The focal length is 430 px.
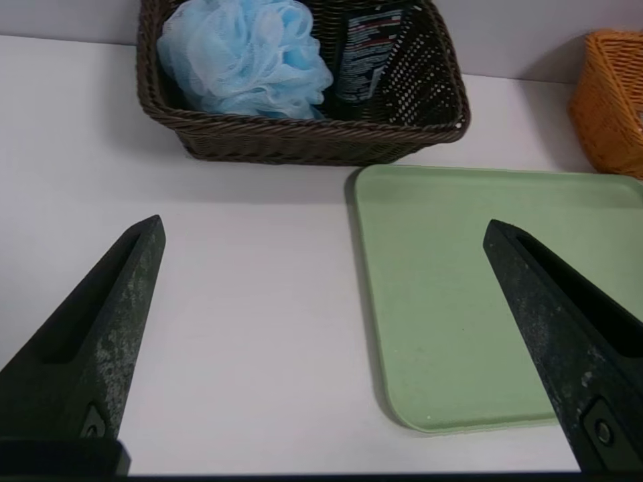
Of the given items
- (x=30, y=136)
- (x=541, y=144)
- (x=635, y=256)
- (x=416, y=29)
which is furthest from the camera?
(x=541, y=144)

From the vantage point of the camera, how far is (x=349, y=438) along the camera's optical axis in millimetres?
353

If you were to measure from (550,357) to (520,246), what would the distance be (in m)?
0.028

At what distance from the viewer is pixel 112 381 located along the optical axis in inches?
3.22

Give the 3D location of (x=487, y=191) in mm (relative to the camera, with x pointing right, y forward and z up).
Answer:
(188, 505, 57)

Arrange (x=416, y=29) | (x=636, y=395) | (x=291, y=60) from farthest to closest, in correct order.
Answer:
1. (x=416, y=29)
2. (x=291, y=60)
3. (x=636, y=395)

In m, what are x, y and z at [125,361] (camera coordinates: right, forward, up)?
(-0.042, 0.089, -0.026)

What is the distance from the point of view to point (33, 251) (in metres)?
0.362

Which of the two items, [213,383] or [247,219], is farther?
[247,219]

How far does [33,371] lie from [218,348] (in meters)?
0.304

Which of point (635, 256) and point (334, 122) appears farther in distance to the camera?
point (635, 256)

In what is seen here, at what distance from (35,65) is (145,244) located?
0.483 m

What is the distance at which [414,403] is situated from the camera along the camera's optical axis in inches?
14.78

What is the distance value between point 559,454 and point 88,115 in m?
0.556

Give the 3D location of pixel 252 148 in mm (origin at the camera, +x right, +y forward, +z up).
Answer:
(-67, 415, 90)

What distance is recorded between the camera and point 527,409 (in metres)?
0.395

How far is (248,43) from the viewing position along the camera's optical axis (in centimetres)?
32.7

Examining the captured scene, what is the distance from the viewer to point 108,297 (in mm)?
86

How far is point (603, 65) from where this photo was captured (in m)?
0.523

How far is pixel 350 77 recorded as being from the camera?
431 millimetres

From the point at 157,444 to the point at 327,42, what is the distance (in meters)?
0.440

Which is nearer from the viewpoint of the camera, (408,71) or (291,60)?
(291,60)

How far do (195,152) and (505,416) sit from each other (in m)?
0.380
